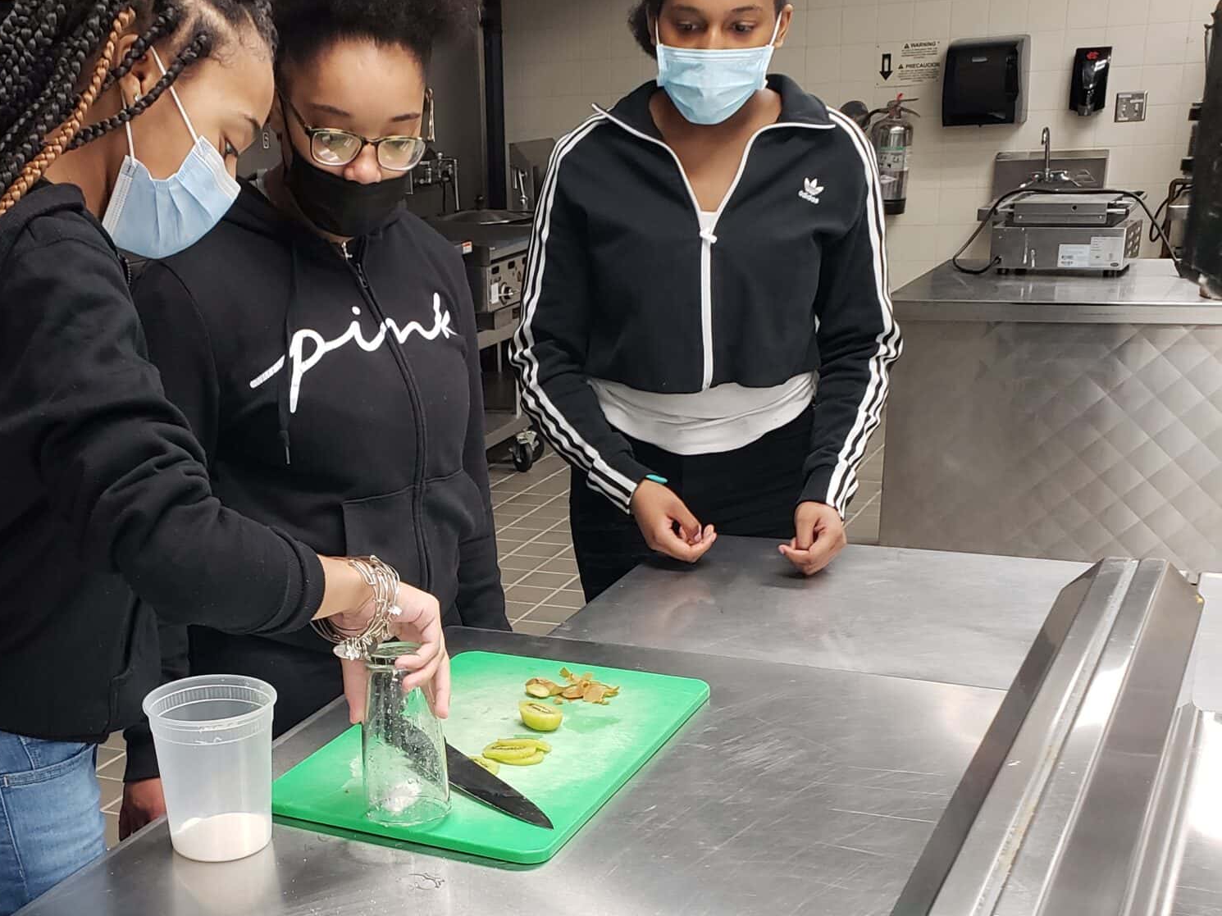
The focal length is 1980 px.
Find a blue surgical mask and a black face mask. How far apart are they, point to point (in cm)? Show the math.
Blue surgical mask: pixel (169, 198), depth ≈ 179.2 cm
Black face mask: pixel (343, 197), depth ≈ 204.5 cm
Offset across the image ≈ 16.1 cm
Depth offset = 204.5 - 179.2 = 25.3 cm
Distance = √(offset across the image² + depth offset²) = √(16.1² + 25.3²) = 30.0 cm
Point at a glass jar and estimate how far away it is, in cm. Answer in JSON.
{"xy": [402, 746], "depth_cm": 177.3}
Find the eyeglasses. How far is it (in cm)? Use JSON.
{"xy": [356, 144], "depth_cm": 200.6}
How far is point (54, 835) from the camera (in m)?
1.89
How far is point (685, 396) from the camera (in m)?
2.60
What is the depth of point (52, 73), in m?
1.69
